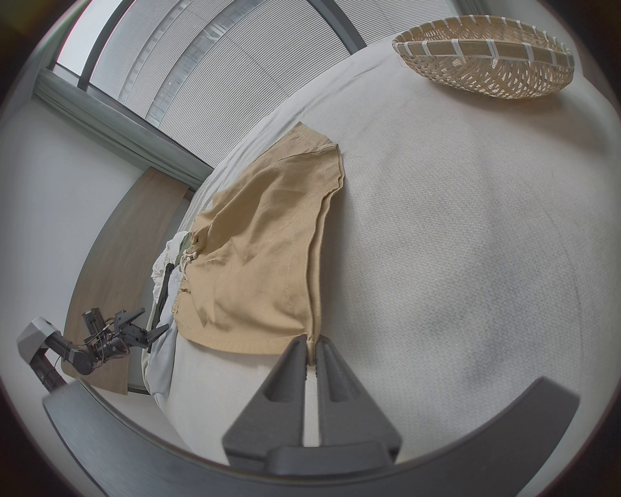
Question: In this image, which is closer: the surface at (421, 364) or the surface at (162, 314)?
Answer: the surface at (421, 364)

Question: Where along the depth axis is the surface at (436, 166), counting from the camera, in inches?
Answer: roughly 4.1 inches

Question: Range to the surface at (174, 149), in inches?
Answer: roughly 35.6 inches

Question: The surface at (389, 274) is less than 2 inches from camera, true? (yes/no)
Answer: no

